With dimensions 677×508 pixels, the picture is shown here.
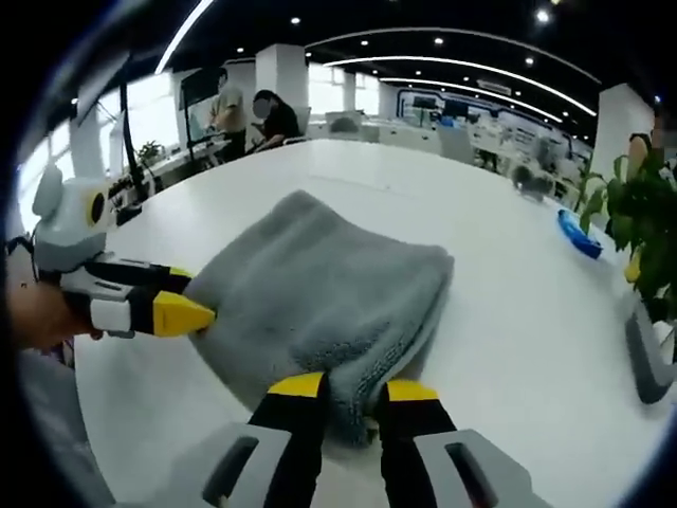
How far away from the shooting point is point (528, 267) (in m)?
0.23

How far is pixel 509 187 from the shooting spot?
1.774 feet

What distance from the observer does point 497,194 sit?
0.46 meters

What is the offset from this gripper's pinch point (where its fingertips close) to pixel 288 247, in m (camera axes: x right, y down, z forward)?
(-0.054, -0.072, 0.033)

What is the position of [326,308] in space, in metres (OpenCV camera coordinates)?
(-0.012, 0.022, 0.125)

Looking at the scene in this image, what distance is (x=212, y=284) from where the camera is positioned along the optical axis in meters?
0.14

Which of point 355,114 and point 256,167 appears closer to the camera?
point 256,167

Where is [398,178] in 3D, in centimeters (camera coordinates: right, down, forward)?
(11.9, -21.0, 48.0)

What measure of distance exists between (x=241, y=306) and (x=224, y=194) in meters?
0.40

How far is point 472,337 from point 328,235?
0.15 metres

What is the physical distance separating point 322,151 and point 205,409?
0.80 meters

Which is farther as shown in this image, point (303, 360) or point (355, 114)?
point (355, 114)

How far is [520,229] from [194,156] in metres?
2.29

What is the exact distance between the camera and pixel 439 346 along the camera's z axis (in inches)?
6.22

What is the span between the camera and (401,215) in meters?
0.33

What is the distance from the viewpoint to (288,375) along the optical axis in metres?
0.10

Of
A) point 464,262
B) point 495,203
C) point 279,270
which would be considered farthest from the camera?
point 495,203

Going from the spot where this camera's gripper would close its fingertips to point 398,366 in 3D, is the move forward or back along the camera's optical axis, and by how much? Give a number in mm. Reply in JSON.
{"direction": "back", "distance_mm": 24}

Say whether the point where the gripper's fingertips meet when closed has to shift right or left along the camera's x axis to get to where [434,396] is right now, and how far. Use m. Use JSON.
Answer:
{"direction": "right", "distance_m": 0.026}

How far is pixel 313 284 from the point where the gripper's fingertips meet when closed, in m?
0.06

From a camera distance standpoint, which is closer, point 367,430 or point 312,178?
point 367,430

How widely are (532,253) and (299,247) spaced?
34.1cm

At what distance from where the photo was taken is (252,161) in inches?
26.39

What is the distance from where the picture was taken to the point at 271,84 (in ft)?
8.88

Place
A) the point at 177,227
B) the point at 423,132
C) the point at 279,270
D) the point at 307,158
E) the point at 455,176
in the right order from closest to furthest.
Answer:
the point at 279,270
the point at 177,227
the point at 455,176
the point at 307,158
the point at 423,132

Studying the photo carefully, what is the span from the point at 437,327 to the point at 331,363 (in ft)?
0.35

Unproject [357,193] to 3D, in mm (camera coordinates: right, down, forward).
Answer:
(18, -139, 394)
